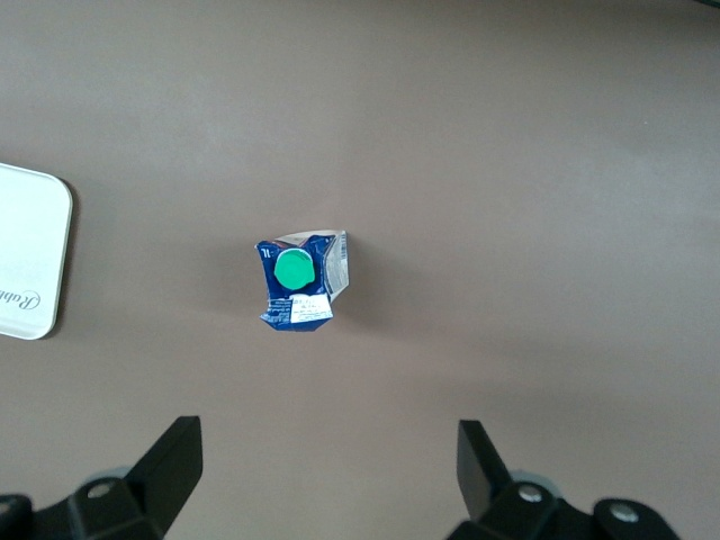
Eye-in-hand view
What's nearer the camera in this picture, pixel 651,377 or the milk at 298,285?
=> milk at 298,285
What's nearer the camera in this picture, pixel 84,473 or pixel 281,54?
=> pixel 281,54
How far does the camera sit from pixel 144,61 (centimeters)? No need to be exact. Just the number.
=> 53
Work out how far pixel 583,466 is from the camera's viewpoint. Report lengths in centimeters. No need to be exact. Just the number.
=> 57
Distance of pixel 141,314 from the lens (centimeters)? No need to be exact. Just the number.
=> 57
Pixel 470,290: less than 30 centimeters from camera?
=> no
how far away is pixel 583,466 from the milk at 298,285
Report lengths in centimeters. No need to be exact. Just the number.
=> 47
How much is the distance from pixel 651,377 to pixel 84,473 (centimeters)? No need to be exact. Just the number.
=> 78
